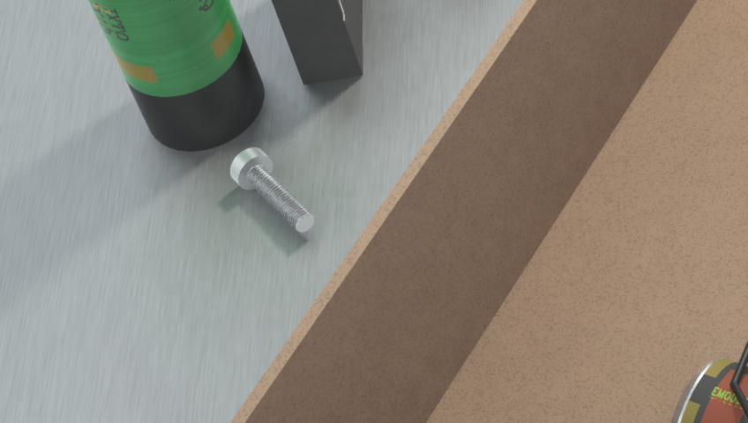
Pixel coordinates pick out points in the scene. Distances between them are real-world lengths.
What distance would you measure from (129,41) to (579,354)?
0.822ft

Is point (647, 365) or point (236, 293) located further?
point (236, 293)

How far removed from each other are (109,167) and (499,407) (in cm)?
25.1

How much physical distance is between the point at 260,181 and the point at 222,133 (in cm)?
4.5

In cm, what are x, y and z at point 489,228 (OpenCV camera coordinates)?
(4.8, 0.7, 88.4)

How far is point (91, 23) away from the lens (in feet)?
3.581

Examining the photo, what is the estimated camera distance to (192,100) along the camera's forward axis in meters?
0.991

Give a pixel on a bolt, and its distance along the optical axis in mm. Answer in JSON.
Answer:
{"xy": [261, 178], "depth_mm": 978}

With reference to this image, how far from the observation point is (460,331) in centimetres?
88.9

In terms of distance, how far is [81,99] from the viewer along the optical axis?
1058 millimetres

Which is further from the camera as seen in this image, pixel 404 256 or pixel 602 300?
pixel 602 300

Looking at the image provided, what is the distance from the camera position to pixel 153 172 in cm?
101.6

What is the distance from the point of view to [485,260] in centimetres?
89.0

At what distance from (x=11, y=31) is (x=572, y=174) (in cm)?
32.9

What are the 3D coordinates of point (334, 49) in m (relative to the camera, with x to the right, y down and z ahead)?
(-0.019, -0.077, 1.009)

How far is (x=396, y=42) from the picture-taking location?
3.388ft

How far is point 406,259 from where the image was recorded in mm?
830

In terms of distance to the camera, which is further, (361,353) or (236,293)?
(236,293)
